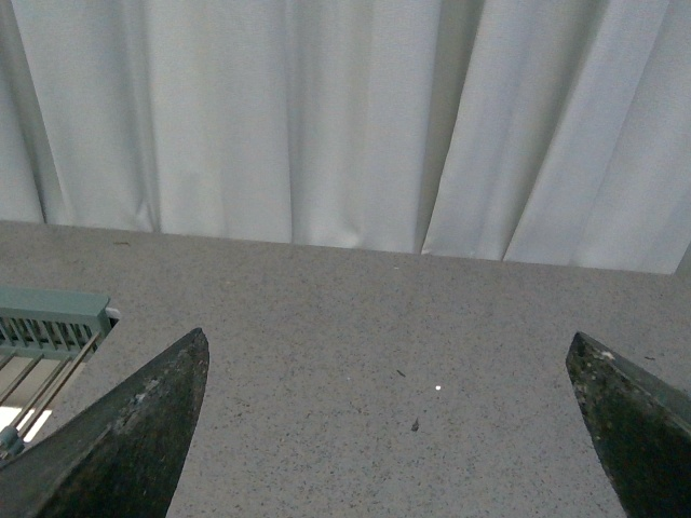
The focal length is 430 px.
Prompt: Please compute the straight-line distance between the spot at pixel column 360, row 390 and the spot at pixel column 489, row 445. In cm, please.
Response: That's roughly 13.1 cm.

Prompt: Which is closer to the camera if you compare the spot at pixel column 506, row 24 and the spot at pixel column 489, row 445?
Response: Should be the spot at pixel column 489, row 445.

Prompt: From the camera's point of view, which is nearer: the spot at pixel column 309, row 437 or the spot at pixel column 469, row 290?
Response: Looks like the spot at pixel column 309, row 437.

Prompt: From where this photo was taken, how far away is the spot at pixel column 360, row 390? In cm, please.
Response: Depth: 43.6 cm.

Prompt: Please tell me the depth of the spot at pixel column 329, row 459 as seen from the camera. In cm, please.
Response: Close to 37.0 cm.

Prompt: Where along the depth axis is the spot at pixel column 87, row 64, counting from the camera? In cm, please.
Response: Approximately 53.5 cm.

Prompt: How much distance lies between the spot at pixel column 506, row 24 and the spot at pixel column 469, row 290, point to point? In cm, please.
Response: I get 32.7 cm.

